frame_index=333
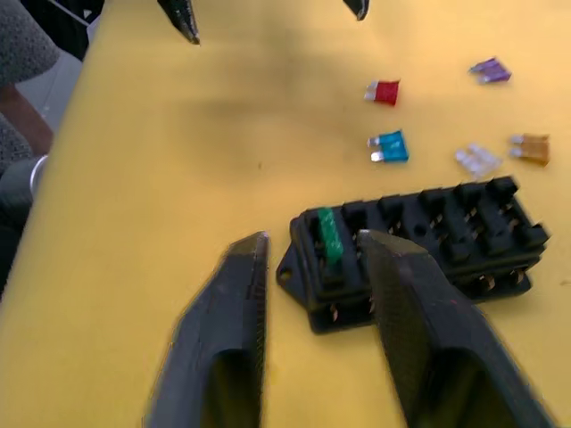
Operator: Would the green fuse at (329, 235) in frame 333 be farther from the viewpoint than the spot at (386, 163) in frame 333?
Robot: no
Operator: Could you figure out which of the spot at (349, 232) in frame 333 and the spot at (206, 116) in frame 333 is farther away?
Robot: the spot at (206, 116) in frame 333
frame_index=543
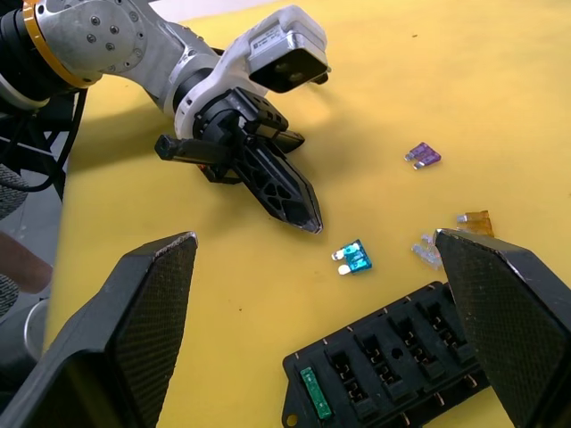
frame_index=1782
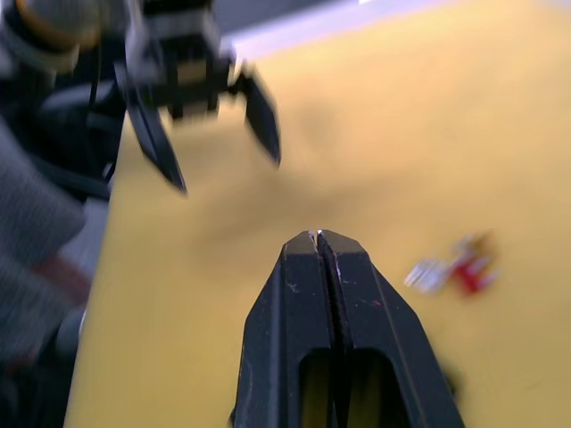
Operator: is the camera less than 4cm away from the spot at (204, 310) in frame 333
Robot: no
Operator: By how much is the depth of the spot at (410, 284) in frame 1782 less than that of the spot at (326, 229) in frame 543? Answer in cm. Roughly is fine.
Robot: 3cm
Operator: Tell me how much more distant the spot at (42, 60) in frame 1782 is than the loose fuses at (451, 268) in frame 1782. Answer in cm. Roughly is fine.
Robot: 10cm
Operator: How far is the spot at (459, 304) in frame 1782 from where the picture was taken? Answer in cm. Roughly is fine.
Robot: 19cm
